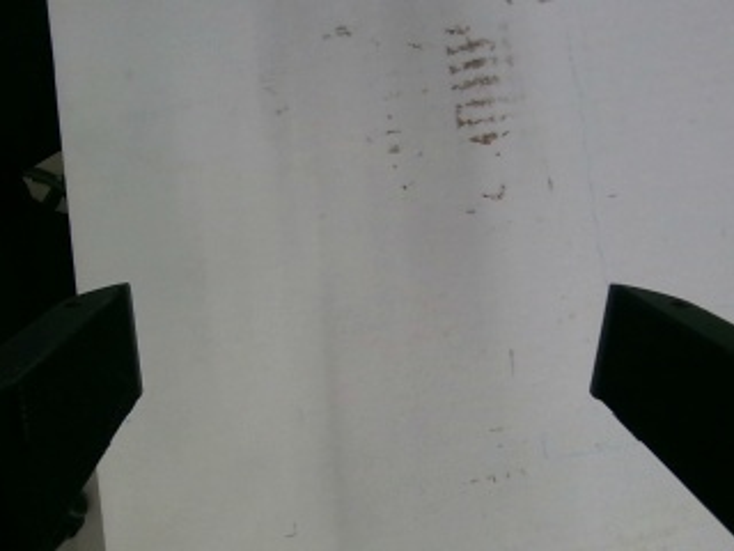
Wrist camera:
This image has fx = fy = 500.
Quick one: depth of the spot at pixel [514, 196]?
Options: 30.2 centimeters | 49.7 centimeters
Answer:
30.2 centimeters
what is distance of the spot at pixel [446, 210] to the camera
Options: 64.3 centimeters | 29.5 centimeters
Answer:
29.5 centimeters
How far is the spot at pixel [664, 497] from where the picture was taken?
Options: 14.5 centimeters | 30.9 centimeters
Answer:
30.9 centimeters
